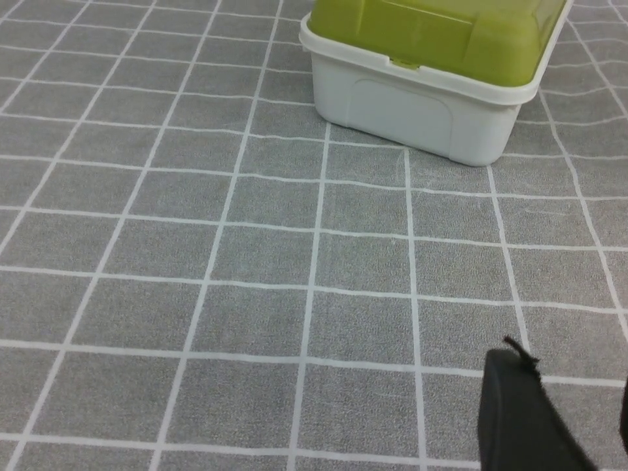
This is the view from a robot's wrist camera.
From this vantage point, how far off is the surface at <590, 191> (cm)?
The camera is 36.4 cm from the surface at <590, 191>.
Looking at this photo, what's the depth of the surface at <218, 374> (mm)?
Close to 259 mm.
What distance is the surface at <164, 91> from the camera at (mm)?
Roughly 423 mm from the viewpoint.
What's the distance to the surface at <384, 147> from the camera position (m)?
0.387 m, roughly.
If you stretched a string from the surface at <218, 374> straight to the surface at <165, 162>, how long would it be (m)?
~0.157 m
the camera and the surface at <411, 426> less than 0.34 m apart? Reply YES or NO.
YES
